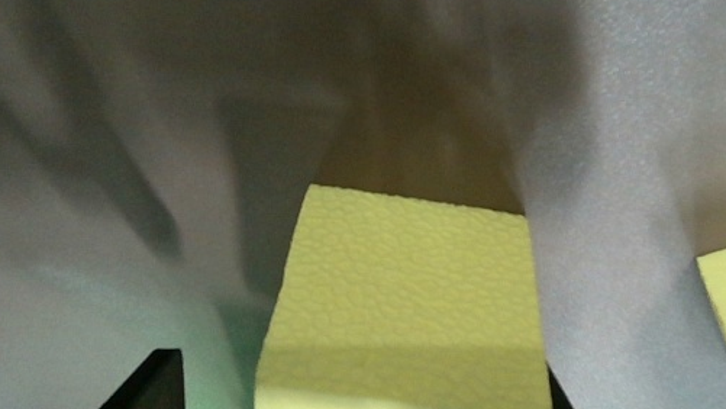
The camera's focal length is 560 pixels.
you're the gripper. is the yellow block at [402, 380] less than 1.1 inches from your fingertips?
No.
